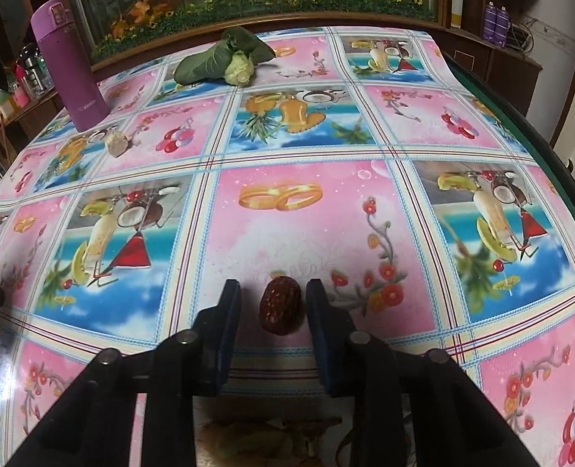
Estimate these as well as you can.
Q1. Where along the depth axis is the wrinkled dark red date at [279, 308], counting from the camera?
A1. 11.1 centimeters

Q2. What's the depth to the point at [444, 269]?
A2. 12.9 centimeters

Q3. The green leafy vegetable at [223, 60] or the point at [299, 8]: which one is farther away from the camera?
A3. the point at [299, 8]

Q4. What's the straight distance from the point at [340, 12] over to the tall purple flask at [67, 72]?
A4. 106.3 centimeters

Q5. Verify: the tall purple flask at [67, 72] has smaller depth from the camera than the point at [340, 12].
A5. yes

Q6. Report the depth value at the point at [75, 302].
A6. 13.0 centimeters

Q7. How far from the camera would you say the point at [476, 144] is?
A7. 19.5 centimeters

